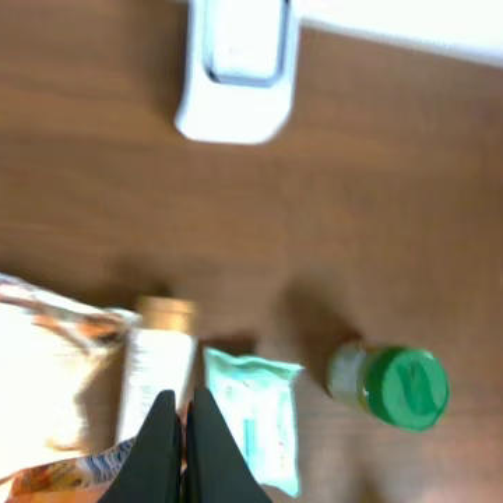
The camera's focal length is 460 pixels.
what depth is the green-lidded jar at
Maybe 14.2 in.

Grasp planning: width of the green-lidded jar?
About 2.4 in across.

